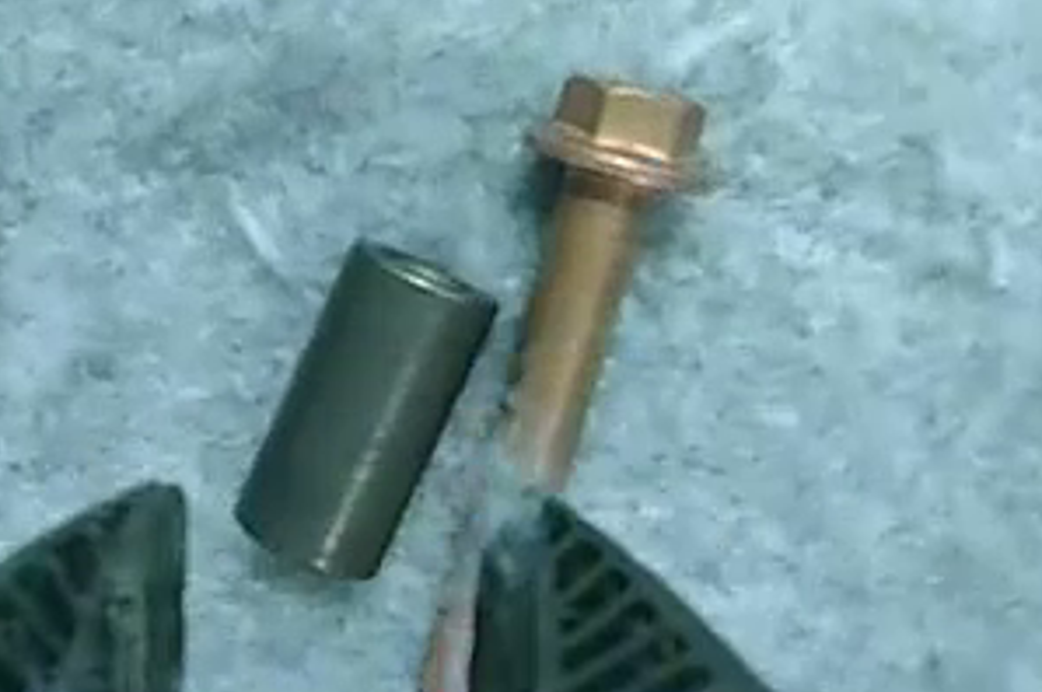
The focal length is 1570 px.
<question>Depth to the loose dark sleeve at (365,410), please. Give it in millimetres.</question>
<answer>168</answer>
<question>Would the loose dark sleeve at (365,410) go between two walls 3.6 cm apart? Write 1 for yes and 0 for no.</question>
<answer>1</answer>
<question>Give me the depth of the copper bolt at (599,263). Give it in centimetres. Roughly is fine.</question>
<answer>17</answer>
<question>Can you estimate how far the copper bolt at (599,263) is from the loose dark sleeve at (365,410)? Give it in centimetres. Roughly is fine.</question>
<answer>3</answer>
